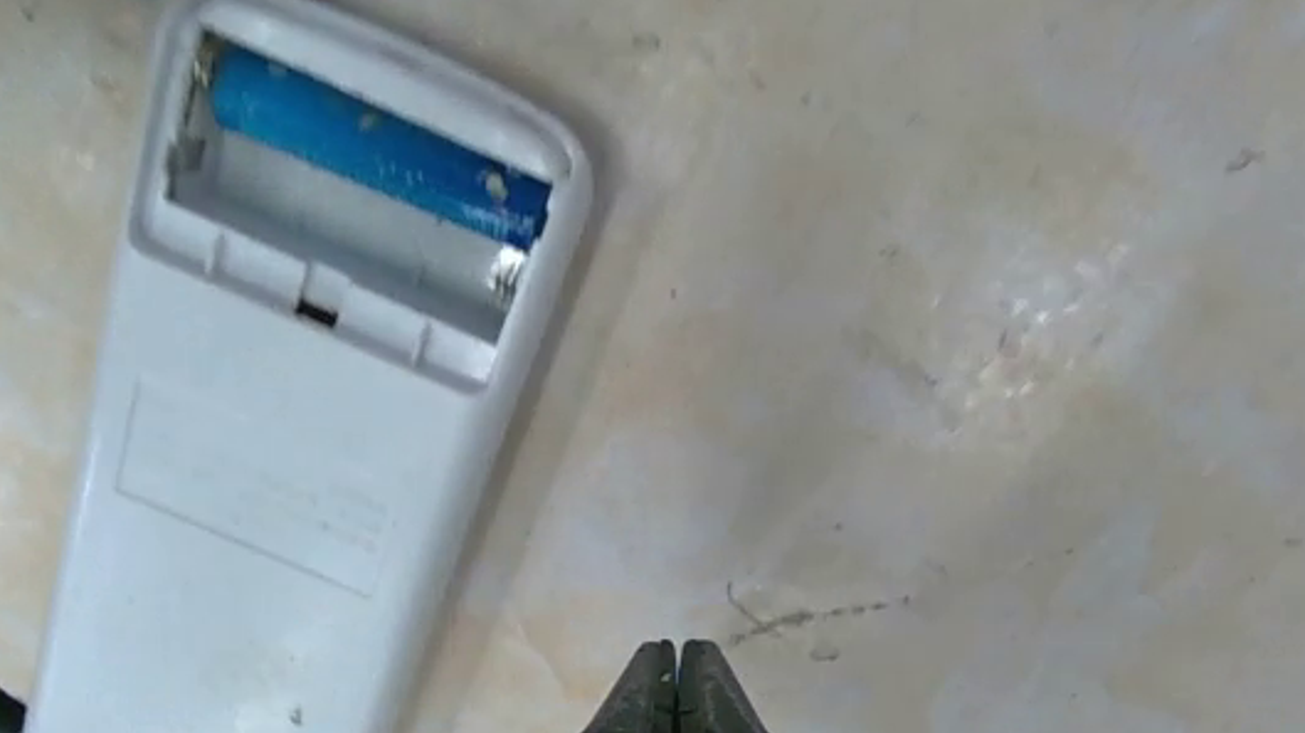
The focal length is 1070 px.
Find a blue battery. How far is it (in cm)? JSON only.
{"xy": [282, 109], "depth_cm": 12.7}
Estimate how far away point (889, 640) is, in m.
0.166
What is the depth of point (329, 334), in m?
0.134
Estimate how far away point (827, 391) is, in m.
0.150
